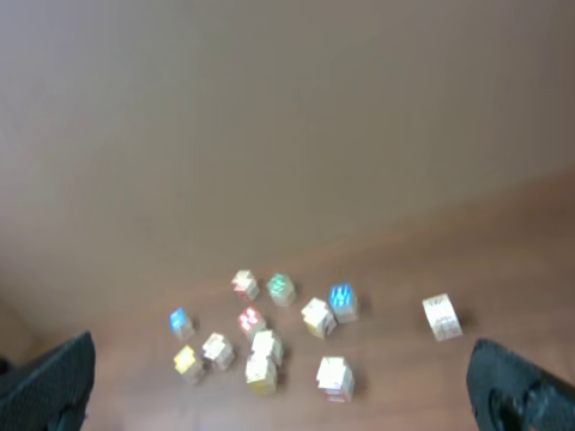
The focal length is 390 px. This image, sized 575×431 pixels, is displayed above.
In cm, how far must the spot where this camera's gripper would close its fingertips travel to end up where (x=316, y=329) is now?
46.1

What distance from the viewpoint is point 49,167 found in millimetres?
713

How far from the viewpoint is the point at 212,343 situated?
59.9cm

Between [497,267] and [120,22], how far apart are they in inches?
24.71

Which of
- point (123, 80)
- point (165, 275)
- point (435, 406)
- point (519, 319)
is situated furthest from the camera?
point (165, 275)

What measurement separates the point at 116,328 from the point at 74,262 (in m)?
0.171

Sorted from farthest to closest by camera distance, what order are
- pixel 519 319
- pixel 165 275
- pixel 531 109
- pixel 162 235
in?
pixel 165 275 → pixel 162 235 → pixel 531 109 → pixel 519 319

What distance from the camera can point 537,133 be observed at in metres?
0.570

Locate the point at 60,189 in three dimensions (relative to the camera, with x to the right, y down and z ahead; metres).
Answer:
(-0.439, -0.050, 0.739)

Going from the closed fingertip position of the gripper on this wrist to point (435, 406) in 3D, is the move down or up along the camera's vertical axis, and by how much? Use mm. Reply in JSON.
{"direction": "down", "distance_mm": 159}

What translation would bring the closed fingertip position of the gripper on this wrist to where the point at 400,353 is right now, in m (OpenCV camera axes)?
(0.136, 0.130, 0.368)

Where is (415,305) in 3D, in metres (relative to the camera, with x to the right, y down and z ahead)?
(0.167, 0.119, 0.512)

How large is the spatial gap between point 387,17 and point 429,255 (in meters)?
0.337

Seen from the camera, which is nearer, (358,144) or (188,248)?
(358,144)

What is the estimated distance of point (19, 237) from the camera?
82.1 centimetres

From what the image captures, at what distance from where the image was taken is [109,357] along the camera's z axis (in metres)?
0.766

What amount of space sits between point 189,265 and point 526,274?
590 mm

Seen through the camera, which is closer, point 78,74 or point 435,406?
point 435,406

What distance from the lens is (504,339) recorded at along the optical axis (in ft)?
1.367

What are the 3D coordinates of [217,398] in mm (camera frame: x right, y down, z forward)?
(-99, 257, 544)

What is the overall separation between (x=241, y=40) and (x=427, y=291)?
43.7 cm

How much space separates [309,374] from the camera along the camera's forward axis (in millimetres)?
501

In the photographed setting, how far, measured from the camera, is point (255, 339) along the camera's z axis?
575mm

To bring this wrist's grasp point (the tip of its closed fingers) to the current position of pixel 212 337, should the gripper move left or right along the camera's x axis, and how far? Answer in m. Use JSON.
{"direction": "left", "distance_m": 0.115}

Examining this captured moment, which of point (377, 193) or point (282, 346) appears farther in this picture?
point (377, 193)

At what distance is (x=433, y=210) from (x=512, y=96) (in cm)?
20.5

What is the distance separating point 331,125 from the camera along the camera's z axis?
23.78 inches
